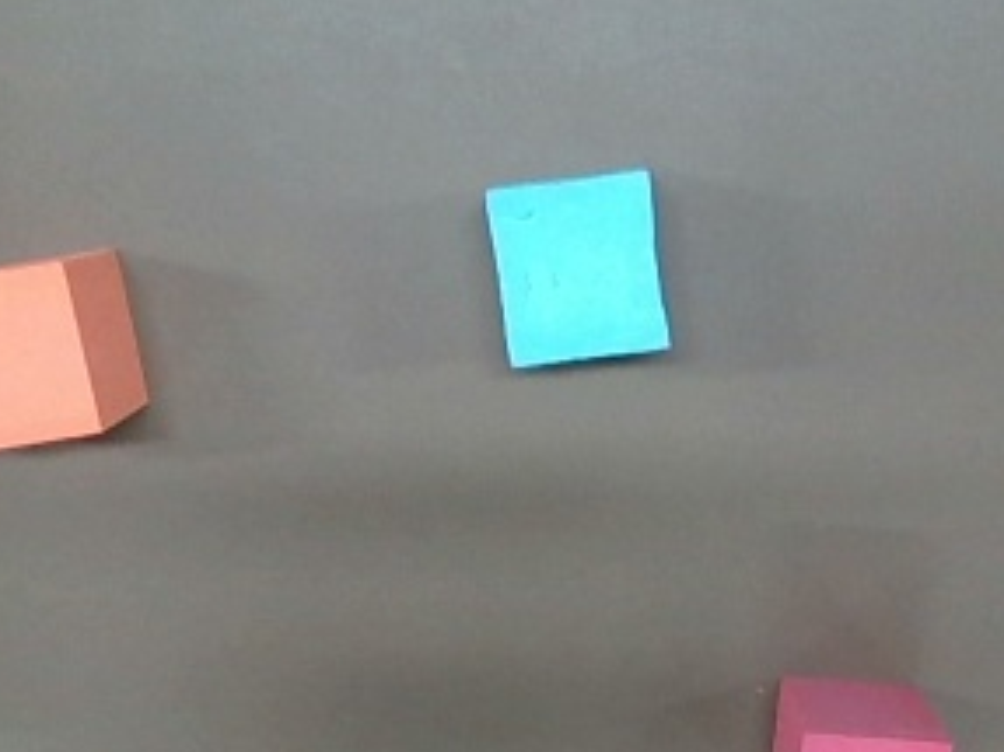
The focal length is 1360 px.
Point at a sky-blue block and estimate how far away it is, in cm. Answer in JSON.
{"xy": [578, 260], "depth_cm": 47.1}
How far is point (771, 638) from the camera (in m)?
0.57
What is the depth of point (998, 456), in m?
0.55
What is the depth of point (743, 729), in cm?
57.8
